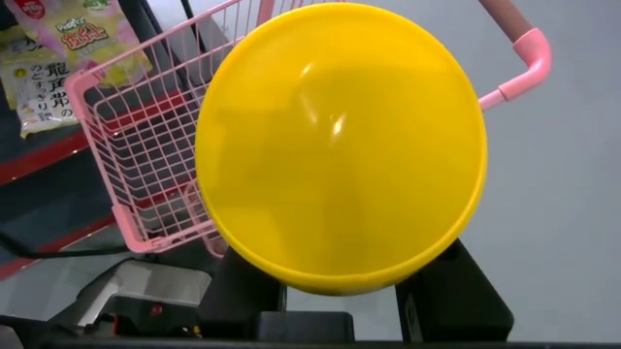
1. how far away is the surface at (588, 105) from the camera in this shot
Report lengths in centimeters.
129.5 centimetres.
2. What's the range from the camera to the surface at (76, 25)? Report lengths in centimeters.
59.1 centimetres.
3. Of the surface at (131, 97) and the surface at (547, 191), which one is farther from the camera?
The surface at (547, 191).
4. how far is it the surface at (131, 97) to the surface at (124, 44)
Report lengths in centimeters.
12.1 centimetres.
